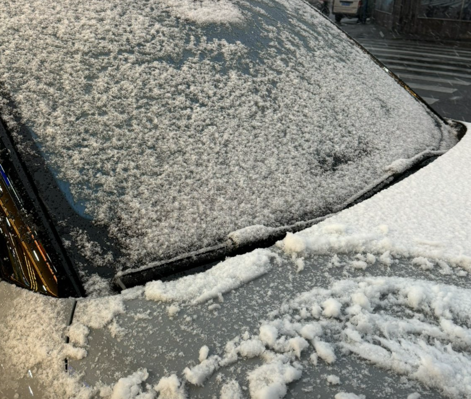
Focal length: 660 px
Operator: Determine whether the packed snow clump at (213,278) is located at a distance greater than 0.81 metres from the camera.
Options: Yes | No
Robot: Yes
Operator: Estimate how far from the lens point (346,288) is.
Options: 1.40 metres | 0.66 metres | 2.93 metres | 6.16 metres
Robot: 1.40 metres
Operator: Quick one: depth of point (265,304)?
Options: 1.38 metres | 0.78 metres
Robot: 1.38 metres
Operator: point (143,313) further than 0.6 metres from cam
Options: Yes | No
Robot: Yes
